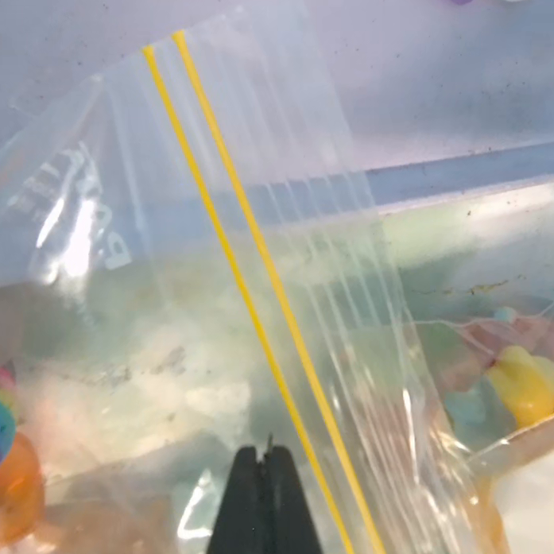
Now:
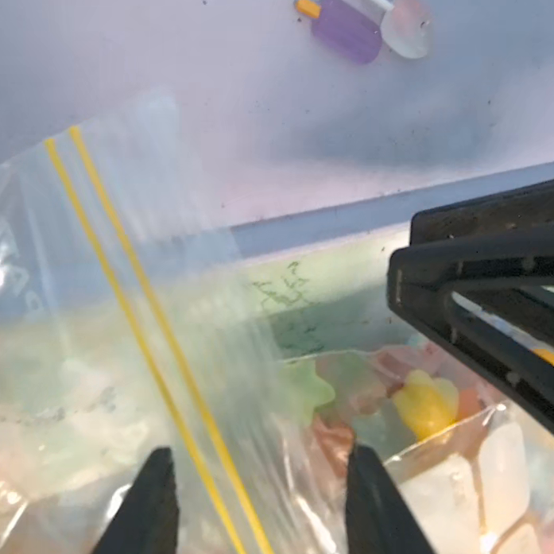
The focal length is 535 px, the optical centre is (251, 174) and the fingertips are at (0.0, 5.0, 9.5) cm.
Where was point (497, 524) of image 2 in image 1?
out of view
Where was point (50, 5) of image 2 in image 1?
out of view
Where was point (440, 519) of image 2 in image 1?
[552, 511]
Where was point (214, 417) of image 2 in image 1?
[327, 386]
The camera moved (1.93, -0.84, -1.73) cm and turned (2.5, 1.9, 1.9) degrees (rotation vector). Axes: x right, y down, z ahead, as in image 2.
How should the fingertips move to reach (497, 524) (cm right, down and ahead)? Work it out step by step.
Match in image 1: out of view, so can't triangulate
Depth by eye ≈ 15.2 cm
Right of the camera ≈ 7.0 cm
Down from the camera ≈ 9.3 cm
From the fingertips = (right, down, depth) - fingertips = (7.0, 9.3, 15.2) - (0.0, 5.0, 9.5) = (7.0, 4.3, 5.7) cm
Between the fingers? no
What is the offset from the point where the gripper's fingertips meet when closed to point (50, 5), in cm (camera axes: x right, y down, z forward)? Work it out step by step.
Match in image 1: out of view, so can't triangulate
Depth by eye ≈ 15.0 cm
Right of the camera ≈ -5.7 cm
Down from the camera ≈ -4.5 cm
From the fingertips = (right, down, depth) - fingertips = (-5.7, -4.5, 15.0) - (0.0, 5.0, 9.5) = (-5.7, -9.5, 5.5) cm
Between the fingers? no
